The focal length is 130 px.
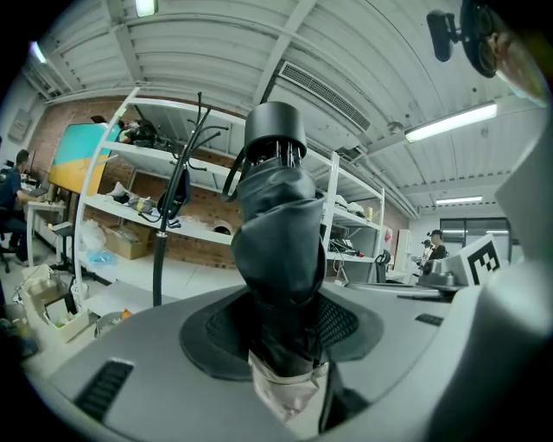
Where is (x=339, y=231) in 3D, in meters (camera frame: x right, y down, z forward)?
(0.972, 0.195, 1.970)

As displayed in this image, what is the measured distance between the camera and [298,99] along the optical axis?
1.12m

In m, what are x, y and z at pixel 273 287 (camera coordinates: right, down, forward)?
(-0.003, 0.040, 0.073)

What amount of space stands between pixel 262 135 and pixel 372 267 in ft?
6.54

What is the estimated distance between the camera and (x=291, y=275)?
2.78 inches

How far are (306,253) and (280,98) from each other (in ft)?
5.75

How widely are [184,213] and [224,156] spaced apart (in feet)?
2.53

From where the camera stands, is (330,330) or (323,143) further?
(323,143)

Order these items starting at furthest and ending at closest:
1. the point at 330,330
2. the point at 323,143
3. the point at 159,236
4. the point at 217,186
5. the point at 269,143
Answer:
1. the point at 323,143
2. the point at 217,186
3. the point at 159,236
4. the point at 269,143
5. the point at 330,330

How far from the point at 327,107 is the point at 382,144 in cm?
111.1

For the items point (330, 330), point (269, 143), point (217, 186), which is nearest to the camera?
point (330, 330)

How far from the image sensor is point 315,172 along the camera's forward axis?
1389 millimetres

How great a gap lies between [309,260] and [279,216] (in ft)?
0.11

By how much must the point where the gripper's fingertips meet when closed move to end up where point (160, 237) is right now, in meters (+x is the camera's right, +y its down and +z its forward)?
(-0.575, 0.034, 0.388)

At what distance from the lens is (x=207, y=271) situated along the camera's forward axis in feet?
3.72

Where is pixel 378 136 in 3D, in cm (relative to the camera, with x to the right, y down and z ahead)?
(158.8, -132.4, 156.9)

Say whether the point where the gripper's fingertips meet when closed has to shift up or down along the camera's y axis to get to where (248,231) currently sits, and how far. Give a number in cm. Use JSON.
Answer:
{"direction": "up", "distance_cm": 4.6}

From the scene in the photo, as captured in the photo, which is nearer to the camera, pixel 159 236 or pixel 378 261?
pixel 159 236

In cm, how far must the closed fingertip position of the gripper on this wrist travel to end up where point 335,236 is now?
142.3

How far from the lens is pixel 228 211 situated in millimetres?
1392

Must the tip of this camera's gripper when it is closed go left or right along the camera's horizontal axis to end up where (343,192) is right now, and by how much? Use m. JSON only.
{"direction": "right", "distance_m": 0.892}

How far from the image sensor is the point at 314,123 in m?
1.42

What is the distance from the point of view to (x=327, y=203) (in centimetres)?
109.6

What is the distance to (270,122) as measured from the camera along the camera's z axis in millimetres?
81

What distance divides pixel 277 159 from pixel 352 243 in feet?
7.07

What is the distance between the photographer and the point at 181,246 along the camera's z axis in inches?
46.53
